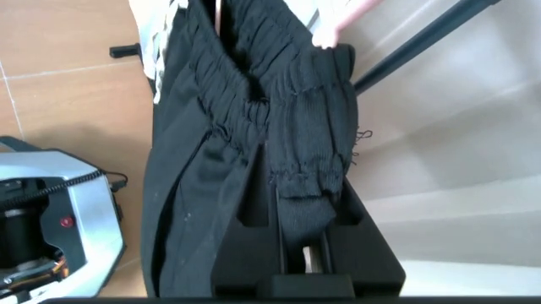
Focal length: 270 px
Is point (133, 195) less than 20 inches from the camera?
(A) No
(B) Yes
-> (A) No
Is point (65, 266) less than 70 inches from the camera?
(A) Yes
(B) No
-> (A) Yes
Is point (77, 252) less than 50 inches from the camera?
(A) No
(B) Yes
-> (B) Yes
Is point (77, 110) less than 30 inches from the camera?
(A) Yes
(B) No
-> (B) No
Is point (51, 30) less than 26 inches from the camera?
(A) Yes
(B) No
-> (B) No
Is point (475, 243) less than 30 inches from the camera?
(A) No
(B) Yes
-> (B) Yes
